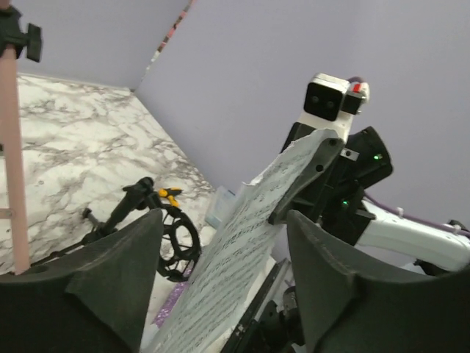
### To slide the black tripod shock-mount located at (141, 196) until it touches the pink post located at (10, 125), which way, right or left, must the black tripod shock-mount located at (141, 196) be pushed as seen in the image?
Left

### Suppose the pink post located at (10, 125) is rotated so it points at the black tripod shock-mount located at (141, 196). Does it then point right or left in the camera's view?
Right

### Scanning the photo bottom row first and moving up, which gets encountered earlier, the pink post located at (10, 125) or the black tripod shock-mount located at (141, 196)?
The black tripod shock-mount

